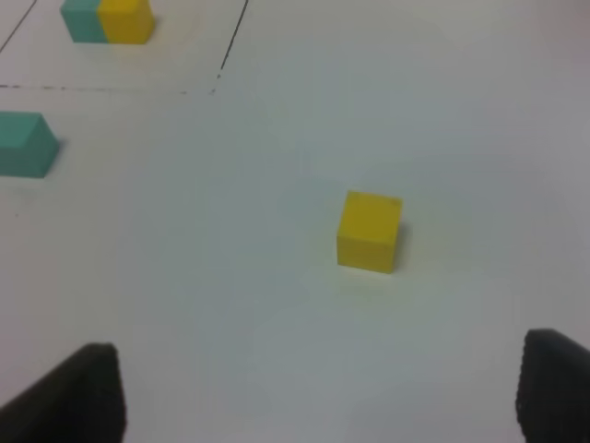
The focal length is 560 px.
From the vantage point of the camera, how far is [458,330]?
0.38 m

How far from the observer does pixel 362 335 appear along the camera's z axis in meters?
0.38

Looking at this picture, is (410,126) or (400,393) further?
(410,126)

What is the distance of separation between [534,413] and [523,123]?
432 mm

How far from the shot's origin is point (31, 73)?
57.5 cm

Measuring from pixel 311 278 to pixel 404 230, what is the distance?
83 mm

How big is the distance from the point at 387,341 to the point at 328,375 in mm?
46

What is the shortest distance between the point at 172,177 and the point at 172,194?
1.9 centimetres

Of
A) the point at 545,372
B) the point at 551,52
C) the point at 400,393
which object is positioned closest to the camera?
the point at 545,372

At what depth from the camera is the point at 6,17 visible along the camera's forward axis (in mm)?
642

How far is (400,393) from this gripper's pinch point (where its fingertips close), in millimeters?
253

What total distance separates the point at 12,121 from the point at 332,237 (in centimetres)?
28.6

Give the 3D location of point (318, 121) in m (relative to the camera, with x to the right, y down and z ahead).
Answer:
(0.020, -0.092, 0.512)

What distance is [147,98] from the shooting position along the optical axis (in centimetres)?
54.3

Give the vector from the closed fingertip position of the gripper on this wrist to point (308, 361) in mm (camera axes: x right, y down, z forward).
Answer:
(5, 61, 249)

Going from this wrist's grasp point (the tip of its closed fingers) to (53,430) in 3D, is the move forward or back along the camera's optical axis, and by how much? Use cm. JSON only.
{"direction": "back", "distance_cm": 3.0}

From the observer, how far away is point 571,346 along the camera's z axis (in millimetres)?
106

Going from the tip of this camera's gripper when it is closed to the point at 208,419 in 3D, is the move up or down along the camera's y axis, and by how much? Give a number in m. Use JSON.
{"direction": "down", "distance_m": 0.092}

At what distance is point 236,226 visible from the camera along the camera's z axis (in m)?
0.44

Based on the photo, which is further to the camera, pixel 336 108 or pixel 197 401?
pixel 336 108

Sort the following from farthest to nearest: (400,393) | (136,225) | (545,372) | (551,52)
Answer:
1. (551,52)
2. (136,225)
3. (400,393)
4. (545,372)

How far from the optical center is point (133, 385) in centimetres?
36.5

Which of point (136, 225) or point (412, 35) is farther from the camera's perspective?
point (412, 35)

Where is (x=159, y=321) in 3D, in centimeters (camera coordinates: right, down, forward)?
(-9.6, 6.9, 39.2)

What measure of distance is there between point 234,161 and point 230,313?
14.9 centimetres

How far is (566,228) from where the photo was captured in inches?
16.77

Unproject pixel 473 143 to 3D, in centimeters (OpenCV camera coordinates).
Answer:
(15.1, -6.8, 48.5)
